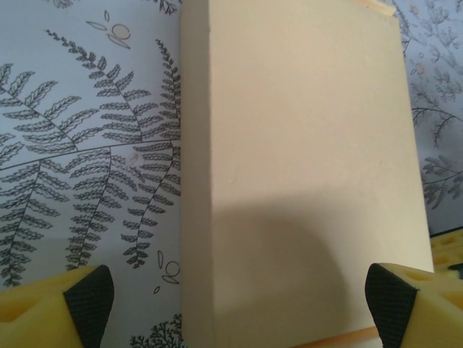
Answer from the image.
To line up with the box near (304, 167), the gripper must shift right.
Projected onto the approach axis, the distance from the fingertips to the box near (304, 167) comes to 2.4 centimeters.
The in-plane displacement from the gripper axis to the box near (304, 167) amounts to 2.4 centimeters right and 2.9 centimeters up.
